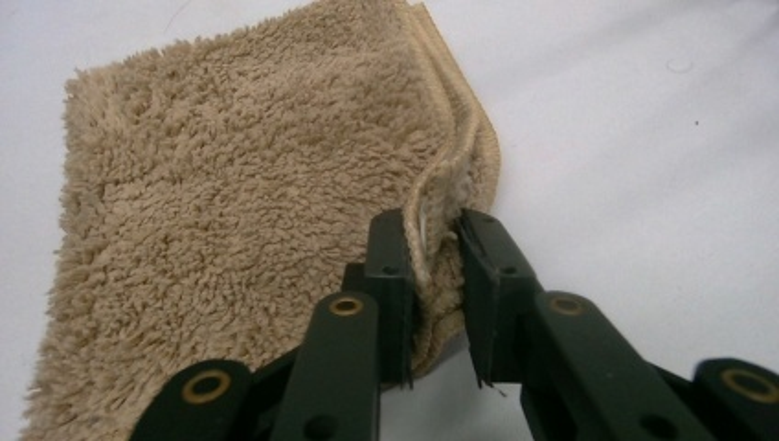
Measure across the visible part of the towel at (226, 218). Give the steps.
Physical size: about 12.6 cm
Endpoints: (60, 255), (498, 159)
Apparent size = sqrt((498 - 60)^2 + (255 - 159)^2) = 448 px
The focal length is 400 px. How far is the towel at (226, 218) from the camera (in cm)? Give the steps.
Depth = focal length * physical size / apparent size = 400 * 12.6 / 448 = 11.2 cm
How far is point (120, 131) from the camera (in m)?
0.126
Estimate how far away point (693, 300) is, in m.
0.107
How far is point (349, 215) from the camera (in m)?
0.097
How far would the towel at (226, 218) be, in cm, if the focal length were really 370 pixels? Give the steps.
Depth = focal length * physical size / apparent size = 370 * 12.6 / 448 = 10.4 cm
